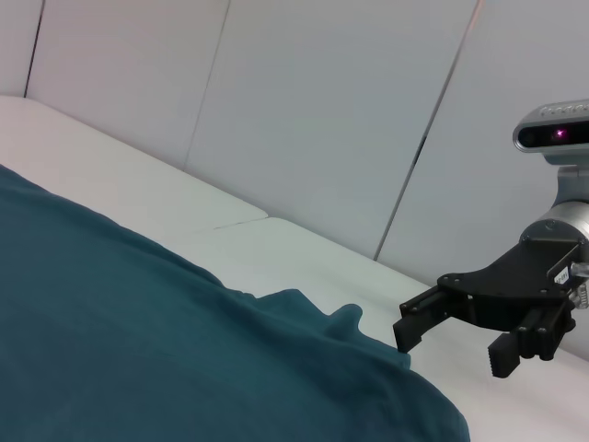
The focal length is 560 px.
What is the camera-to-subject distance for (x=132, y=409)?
368mm

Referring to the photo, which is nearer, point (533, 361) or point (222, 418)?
point (222, 418)

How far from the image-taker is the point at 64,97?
3.652ft

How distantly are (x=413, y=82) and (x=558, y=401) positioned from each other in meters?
0.475

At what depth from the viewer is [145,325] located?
46.9cm

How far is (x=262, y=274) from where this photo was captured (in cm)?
67.4

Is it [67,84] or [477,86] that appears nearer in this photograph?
[477,86]

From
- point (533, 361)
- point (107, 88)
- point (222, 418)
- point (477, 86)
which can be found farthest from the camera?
point (107, 88)

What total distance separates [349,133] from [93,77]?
1.715 feet

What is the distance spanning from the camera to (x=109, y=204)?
2.375ft

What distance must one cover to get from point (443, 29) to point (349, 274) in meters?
0.379

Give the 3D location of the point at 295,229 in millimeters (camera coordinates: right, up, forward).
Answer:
(12, -8, 911)

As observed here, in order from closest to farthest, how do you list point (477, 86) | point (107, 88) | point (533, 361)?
point (533, 361)
point (477, 86)
point (107, 88)

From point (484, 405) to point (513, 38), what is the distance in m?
0.505

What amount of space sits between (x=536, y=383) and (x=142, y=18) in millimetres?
858

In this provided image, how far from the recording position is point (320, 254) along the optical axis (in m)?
0.828

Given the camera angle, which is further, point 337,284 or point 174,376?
point 337,284

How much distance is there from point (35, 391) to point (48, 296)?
127 millimetres

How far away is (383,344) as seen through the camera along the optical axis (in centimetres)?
58.1

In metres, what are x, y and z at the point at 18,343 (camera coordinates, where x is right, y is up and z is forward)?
(-0.187, -0.082, 0.394)

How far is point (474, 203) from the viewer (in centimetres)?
83.0

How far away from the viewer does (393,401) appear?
47.0 cm

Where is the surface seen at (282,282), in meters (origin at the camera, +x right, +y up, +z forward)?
(-0.007, -0.069, 0.673)
